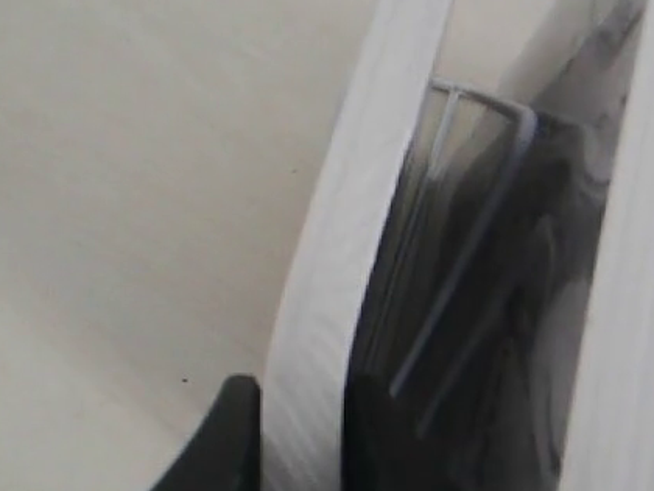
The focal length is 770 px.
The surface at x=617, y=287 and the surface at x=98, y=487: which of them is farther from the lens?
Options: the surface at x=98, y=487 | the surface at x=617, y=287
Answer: the surface at x=98, y=487
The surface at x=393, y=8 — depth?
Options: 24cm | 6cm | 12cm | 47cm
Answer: 12cm
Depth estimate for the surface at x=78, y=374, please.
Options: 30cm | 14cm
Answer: 30cm
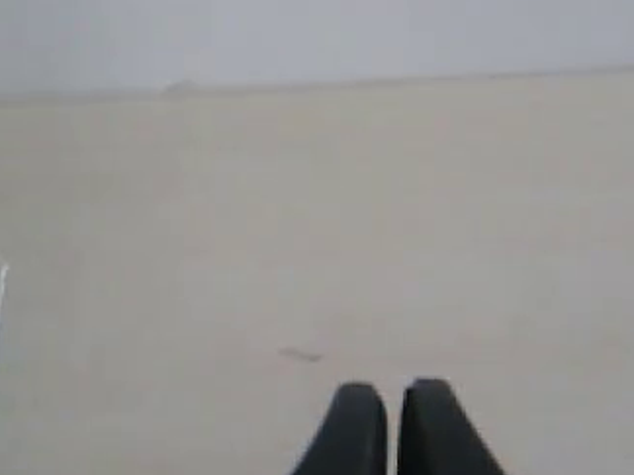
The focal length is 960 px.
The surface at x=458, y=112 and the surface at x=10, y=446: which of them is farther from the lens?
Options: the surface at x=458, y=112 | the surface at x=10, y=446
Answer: the surface at x=458, y=112
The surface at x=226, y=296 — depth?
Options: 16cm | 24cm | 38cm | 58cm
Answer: 58cm
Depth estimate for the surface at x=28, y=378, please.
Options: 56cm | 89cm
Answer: 56cm
